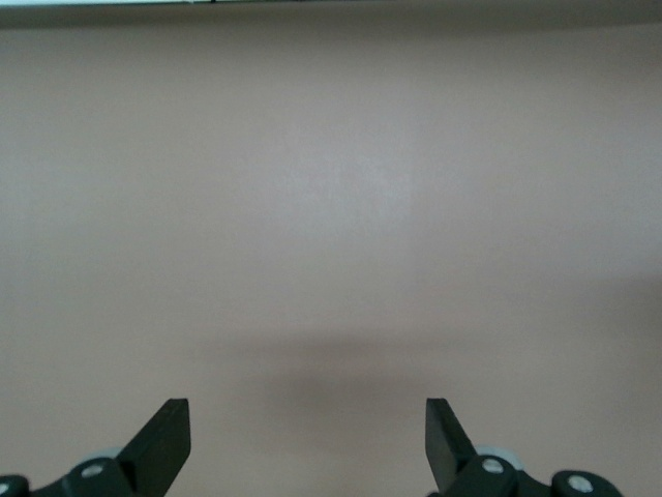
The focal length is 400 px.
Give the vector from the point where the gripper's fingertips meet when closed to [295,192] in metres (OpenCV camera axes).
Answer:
(-0.048, -0.154, 0.439)

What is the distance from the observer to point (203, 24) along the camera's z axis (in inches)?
23.39

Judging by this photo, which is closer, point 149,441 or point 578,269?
point 149,441

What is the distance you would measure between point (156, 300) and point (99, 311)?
93 millimetres

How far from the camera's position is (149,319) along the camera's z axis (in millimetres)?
620

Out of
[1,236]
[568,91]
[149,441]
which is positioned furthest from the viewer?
[1,236]

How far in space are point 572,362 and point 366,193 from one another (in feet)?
1.317

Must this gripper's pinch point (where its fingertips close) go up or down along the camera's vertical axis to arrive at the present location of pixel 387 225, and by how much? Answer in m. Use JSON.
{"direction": "up", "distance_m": 0.104}

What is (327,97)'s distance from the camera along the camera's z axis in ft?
1.946

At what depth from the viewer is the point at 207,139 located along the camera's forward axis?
1.981 feet

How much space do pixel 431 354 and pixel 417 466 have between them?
0.176 metres

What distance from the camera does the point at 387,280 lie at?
60.5cm

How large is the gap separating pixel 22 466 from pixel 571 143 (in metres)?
0.986

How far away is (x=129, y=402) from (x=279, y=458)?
0.252 metres

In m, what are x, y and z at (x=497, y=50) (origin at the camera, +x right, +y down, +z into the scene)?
(0.237, -0.295, 0.579)

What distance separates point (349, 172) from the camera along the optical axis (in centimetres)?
59.9

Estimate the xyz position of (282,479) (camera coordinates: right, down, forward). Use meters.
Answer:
(-0.080, 0.355, 0.624)

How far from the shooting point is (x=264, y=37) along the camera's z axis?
592mm

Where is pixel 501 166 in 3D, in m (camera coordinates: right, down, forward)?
(0.246, -0.128, 0.589)

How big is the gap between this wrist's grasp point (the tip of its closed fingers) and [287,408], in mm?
491

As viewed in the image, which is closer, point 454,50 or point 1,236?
point 454,50

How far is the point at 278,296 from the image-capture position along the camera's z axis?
2.006 ft

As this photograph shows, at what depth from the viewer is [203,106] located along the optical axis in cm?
60.1

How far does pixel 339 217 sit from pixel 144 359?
0.376m

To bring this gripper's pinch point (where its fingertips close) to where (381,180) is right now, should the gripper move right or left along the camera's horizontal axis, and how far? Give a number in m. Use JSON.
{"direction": "right", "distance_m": 0.080}

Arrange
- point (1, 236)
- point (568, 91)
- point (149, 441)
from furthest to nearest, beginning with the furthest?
1. point (1, 236)
2. point (568, 91)
3. point (149, 441)
